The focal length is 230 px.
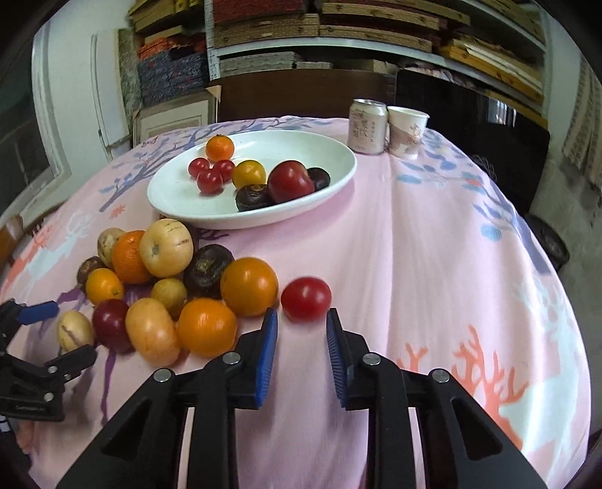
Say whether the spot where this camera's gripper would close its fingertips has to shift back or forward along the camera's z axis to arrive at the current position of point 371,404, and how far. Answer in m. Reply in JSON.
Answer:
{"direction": "back", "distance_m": 0.066}

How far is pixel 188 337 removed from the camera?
0.116m

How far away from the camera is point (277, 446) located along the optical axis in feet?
0.300

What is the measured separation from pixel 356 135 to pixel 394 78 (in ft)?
2.786

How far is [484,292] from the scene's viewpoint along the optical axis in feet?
0.473

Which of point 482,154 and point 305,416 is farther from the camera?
point 482,154

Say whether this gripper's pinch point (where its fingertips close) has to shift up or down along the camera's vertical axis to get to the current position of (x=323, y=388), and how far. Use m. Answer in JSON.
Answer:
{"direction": "down", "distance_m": 0.038}

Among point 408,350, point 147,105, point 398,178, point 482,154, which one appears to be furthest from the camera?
point 147,105

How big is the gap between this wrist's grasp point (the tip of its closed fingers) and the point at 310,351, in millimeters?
22

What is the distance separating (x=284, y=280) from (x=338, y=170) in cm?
16.2

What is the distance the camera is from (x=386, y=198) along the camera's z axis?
250 mm

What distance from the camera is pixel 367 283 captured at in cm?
16.7

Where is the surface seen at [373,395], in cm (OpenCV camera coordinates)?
(2.3, 4.5, 6.4)

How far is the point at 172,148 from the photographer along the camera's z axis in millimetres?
411

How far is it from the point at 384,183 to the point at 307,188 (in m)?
0.141

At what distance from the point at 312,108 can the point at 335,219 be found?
0.991 metres

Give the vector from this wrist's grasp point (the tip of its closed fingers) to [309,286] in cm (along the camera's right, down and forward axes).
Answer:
(0.3, -1.9, 0.9)

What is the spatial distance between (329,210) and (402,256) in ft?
0.298

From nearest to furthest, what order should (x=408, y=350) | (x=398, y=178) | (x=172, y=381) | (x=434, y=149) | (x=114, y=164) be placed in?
1. (x=172, y=381)
2. (x=408, y=350)
3. (x=398, y=178)
4. (x=434, y=149)
5. (x=114, y=164)

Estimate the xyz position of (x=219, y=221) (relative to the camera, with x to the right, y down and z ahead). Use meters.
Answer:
(-0.065, -0.027, 0.172)

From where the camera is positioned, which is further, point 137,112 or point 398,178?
point 137,112

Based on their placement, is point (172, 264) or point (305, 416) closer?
point (305, 416)

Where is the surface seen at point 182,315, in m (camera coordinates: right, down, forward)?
(-0.071, 0.035, 0.121)

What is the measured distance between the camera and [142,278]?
0.154m

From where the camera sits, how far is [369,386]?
0.068 metres

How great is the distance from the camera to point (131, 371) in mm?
116

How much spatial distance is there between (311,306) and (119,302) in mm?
137
